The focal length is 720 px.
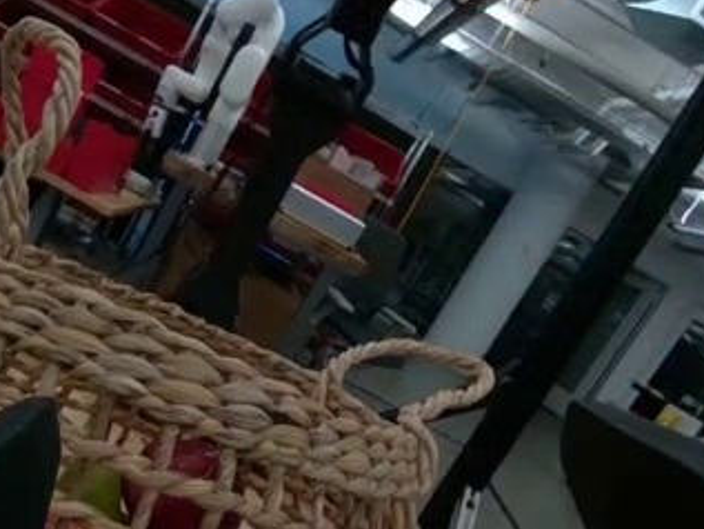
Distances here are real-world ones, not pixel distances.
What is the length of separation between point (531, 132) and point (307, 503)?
5453 millimetres

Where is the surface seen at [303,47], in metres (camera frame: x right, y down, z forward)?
(-0.053, -0.224, 0.763)

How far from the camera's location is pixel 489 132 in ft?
17.807

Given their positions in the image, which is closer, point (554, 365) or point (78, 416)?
point (78, 416)

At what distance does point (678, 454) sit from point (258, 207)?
0.694 m

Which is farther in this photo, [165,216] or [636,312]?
[636,312]

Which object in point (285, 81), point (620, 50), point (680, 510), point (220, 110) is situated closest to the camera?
point (680, 510)

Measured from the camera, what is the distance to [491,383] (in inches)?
19.71

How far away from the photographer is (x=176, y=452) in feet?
0.793

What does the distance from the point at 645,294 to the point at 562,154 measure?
114.9 cm

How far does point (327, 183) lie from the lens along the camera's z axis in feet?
10.625

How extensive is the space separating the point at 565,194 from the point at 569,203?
7.1cm

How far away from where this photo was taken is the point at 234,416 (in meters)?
0.252

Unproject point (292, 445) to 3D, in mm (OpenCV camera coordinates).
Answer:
(-23, 68, 268)

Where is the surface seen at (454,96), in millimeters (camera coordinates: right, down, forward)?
(708, -1194, 5382)

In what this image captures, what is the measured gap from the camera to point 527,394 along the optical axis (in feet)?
2.797

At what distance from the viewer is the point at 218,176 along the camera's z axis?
8.174 ft

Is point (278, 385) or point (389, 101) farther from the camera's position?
point (389, 101)

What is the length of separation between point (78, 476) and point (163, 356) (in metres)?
0.050

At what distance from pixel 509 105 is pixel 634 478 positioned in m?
5.565

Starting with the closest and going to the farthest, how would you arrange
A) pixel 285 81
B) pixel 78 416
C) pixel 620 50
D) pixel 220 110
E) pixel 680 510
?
pixel 680 510
pixel 78 416
pixel 285 81
pixel 220 110
pixel 620 50

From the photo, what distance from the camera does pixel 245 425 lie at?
0.834ft

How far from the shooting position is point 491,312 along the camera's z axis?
17.470ft
